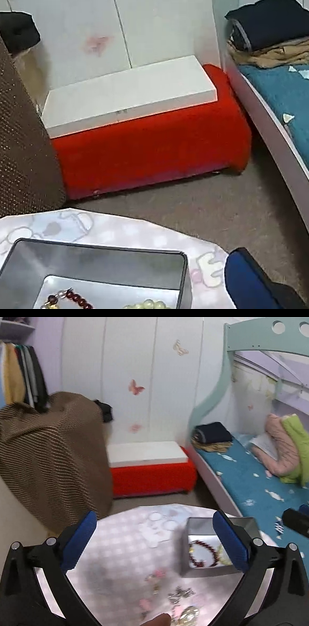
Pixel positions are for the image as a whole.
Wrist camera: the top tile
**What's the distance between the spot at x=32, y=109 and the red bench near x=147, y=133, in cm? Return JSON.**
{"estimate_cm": 38.8}

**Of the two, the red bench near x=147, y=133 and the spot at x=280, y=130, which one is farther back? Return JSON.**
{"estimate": "red bench near x=147, y=133"}

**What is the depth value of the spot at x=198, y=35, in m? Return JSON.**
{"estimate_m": 1.267}

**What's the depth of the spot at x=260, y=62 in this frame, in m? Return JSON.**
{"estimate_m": 1.037}

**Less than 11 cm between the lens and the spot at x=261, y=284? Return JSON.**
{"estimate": true}

